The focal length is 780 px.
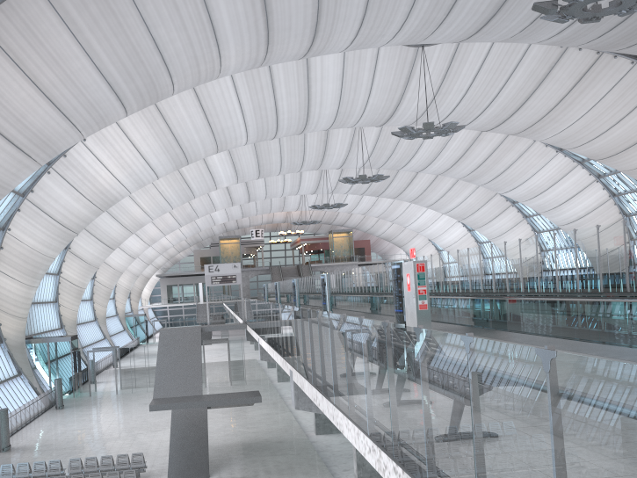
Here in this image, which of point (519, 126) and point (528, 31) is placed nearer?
point (528, 31)

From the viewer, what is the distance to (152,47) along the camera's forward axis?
28011 mm

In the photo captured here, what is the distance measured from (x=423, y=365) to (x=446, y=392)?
1.61ft

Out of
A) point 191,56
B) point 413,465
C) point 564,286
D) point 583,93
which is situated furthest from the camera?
point 583,93

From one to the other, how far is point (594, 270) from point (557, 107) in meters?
36.1

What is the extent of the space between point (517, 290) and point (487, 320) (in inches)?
100

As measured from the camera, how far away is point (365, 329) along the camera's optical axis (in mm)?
6744

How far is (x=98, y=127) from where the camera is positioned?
32.0m

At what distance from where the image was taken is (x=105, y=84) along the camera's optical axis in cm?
2857

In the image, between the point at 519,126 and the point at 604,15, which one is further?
the point at 519,126

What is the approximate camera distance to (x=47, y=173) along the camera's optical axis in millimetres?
42813

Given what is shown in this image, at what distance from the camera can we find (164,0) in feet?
86.7

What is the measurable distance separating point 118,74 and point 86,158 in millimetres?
16276

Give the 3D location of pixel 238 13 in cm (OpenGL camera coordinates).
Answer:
(-288, 807, -2831)

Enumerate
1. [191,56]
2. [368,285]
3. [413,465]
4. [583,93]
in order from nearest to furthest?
[413,465], [191,56], [368,285], [583,93]

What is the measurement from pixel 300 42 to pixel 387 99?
16.9m

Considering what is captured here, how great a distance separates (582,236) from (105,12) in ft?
57.1

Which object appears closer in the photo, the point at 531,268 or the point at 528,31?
the point at 531,268

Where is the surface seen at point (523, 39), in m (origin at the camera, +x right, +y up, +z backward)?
(9.37, 9.14, -36.47)

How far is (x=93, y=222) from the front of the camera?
62.1 metres

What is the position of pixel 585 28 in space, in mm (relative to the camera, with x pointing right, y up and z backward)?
(11476, 9028, -34303)

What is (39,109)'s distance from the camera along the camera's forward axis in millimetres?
27734

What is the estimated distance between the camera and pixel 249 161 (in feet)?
212
